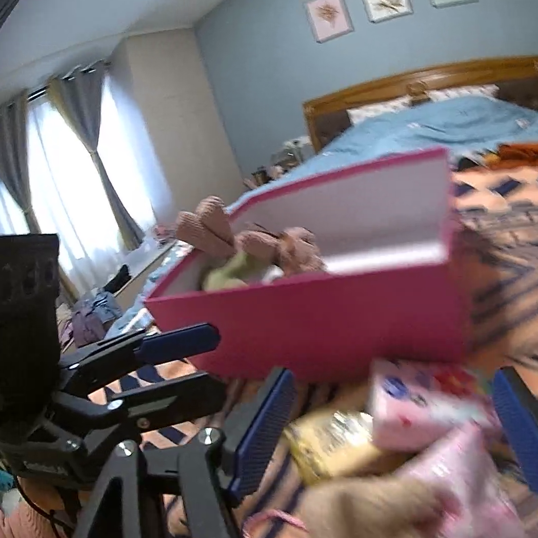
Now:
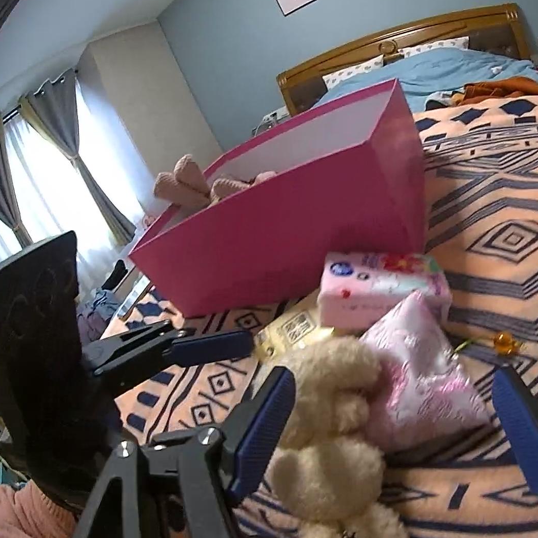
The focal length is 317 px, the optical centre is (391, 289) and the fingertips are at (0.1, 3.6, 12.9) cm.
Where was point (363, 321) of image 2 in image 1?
[413, 442]
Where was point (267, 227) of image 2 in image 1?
[310, 321]
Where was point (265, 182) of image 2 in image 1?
[316, 278]
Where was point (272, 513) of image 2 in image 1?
out of view
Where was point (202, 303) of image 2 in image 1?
[220, 366]
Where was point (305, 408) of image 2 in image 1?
out of view
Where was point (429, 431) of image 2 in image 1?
out of view
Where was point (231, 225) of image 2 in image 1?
[269, 309]
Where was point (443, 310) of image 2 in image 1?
[493, 435]
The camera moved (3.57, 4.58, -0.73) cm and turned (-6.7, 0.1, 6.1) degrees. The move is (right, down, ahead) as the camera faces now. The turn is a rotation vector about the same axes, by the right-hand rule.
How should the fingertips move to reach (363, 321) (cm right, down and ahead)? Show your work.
In image 1: (413, 442)
Lens distortion: too large to triangulate
Depth by eye ≈ 17.3 cm
Right of the camera = (x - centre x) * depth / focal length = (363 - 391) * 17.3 / 317 = -1.5 cm
Down from the camera = (y - centre y) * depth / focal length = (321 - 289) * 17.3 / 317 = 1.7 cm
From the fingertips = (right, down, depth) - fingertips = (-1.5, 1.7, 17.3) - (0.1, 3.6, 12.9) = (-1.6, -1.9, 4.4) cm
If I closed now, would that point be between the fingertips? no
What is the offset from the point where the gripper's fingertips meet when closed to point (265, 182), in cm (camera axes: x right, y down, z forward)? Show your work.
In image 1: (316, 278)
Lens distortion: too large to triangulate
Depth by eye ≈ 18.1 cm
Right of the camera ≈ -8.0 cm
Down from the camera ≈ -6.8 cm
From the fingertips = (right, down, depth) - fingertips = (-8.0, -6.8, 18.1) - (0.1, 3.6, 12.9) = (-8.1, -10.4, 5.2) cm
If I closed now, would that point be between the fingertips? no
